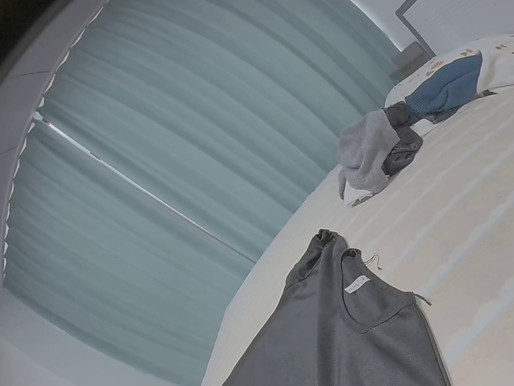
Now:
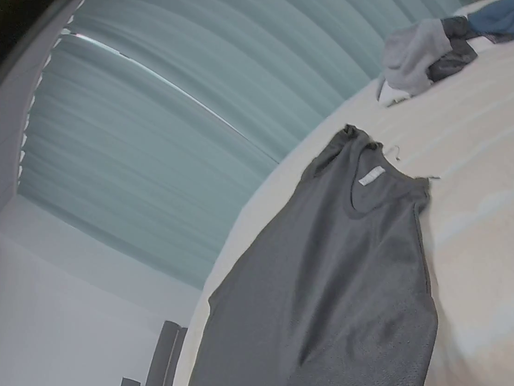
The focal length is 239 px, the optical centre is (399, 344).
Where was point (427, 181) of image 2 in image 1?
[414, 298]
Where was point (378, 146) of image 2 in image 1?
[357, 253]
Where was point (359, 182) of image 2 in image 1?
[346, 290]
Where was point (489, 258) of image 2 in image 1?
[497, 374]
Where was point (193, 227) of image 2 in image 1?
[179, 330]
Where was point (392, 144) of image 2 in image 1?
[370, 251]
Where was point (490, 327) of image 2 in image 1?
out of view
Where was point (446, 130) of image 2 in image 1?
[419, 234]
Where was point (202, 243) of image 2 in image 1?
[190, 345]
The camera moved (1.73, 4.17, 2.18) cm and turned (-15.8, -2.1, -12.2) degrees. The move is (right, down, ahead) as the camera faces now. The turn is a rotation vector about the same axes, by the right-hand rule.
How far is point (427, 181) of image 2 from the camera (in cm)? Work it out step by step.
In image 1: (414, 298)
Lens distortion: too large to triangulate
Depth ≈ 18.8 cm
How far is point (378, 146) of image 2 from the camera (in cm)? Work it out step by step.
In image 1: (357, 253)
Lens distortion: too large to triangulate
Depth ≈ 27.4 cm
